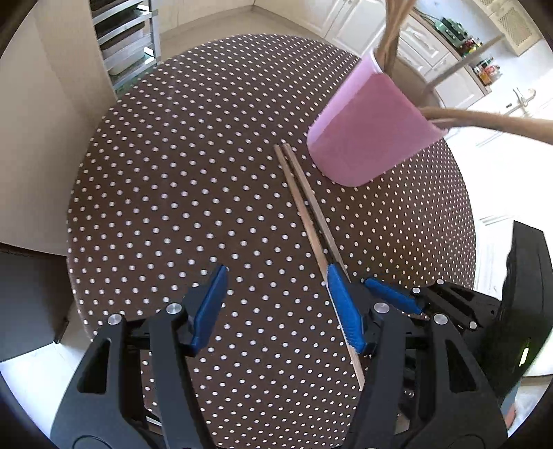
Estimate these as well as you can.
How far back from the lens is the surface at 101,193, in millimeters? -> Maybe 123 mm.
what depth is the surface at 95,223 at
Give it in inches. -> It's 4.6 in away.
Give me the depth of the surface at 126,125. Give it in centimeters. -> Estimated at 14.1 cm.
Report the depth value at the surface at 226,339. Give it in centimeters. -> Its depth is about 12.7 cm.
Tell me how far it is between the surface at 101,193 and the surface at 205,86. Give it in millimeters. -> Best guess: 137 mm.
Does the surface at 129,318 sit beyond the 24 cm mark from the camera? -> No
